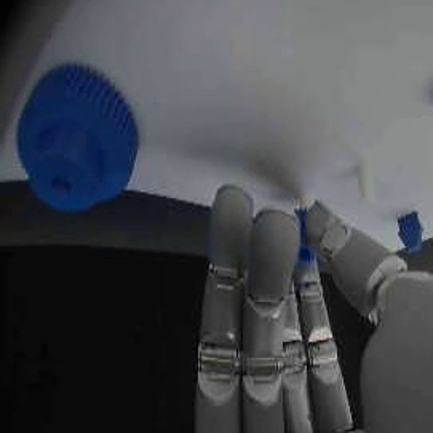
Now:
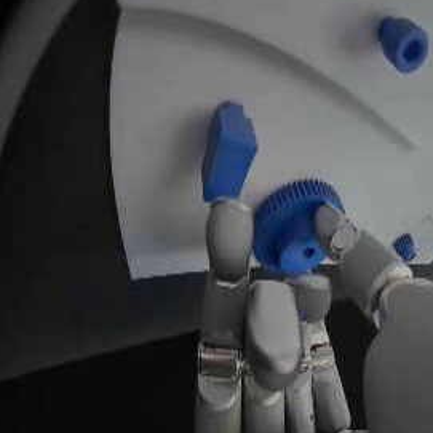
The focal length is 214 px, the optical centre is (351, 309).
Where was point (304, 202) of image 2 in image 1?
moved
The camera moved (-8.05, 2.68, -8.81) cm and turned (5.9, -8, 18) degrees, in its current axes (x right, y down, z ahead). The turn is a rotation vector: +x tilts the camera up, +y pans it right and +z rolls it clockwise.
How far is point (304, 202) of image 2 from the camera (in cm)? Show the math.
Same point in image 1: it moved, so can't triangulate
Estimated depth ≈ 11.0 cm
